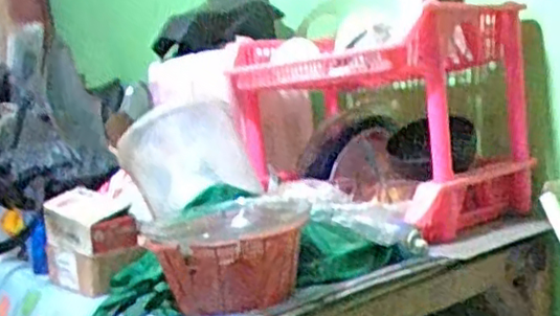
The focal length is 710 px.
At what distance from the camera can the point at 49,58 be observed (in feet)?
6.21

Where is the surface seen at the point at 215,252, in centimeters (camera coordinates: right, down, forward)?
(-7.3, 10.6, 78.9)

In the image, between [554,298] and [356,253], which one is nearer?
[356,253]

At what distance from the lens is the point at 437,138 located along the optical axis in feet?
3.40

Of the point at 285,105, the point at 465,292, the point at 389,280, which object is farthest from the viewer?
the point at 285,105

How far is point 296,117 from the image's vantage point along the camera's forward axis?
1.43 m

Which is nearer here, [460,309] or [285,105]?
[460,309]

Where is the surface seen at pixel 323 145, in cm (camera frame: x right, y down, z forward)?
(8.0, -2.2, 128.8)

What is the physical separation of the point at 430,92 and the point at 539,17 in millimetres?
276

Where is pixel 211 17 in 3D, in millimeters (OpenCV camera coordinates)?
(-131, -271, 1364)

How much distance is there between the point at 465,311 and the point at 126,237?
0.51 metres

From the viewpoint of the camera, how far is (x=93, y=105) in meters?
1.88

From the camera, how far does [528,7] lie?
117.7cm

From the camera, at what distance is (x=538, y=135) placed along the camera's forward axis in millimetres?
1190

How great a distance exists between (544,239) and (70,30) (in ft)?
4.40

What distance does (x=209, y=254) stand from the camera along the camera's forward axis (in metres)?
0.79

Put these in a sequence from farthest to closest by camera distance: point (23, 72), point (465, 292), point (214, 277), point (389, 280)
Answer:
point (23, 72) → point (465, 292) → point (389, 280) → point (214, 277)

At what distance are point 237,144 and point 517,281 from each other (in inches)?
19.89

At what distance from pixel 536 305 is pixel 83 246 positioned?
72.6 cm

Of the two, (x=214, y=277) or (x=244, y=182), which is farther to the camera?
(x=244, y=182)

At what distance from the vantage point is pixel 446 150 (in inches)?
41.17

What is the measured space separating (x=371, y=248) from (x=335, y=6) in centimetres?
56.5

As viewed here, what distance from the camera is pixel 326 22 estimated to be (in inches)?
52.57
